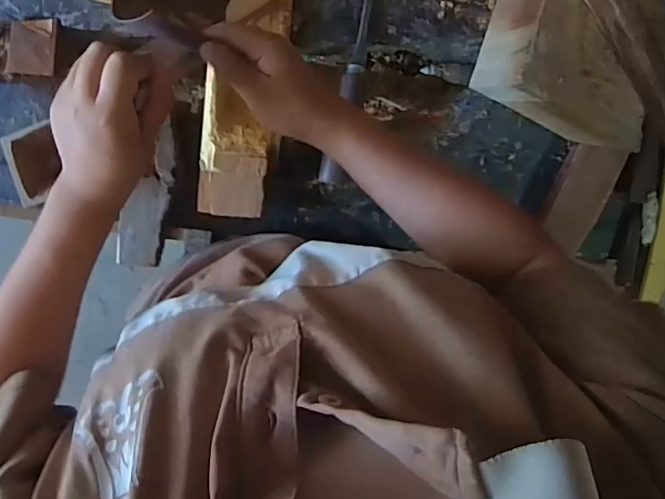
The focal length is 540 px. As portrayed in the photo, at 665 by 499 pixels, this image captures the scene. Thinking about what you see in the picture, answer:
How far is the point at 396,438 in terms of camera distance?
199 mm

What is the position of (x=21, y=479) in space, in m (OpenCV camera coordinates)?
(-0.152, 0.130, 0.232)

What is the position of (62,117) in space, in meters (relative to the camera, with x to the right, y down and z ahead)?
(-0.169, -0.080, 0.302)

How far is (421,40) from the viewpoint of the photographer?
597 millimetres

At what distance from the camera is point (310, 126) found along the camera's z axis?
1.247 ft

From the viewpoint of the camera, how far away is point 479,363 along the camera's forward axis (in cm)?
25.1

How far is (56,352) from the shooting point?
1.131 ft

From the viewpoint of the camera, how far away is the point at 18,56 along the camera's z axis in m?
0.53

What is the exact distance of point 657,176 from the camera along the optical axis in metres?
0.67

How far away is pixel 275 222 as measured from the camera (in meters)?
0.62

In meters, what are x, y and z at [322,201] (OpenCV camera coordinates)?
(-0.012, -0.056, 0.633)

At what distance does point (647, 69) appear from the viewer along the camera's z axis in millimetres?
457
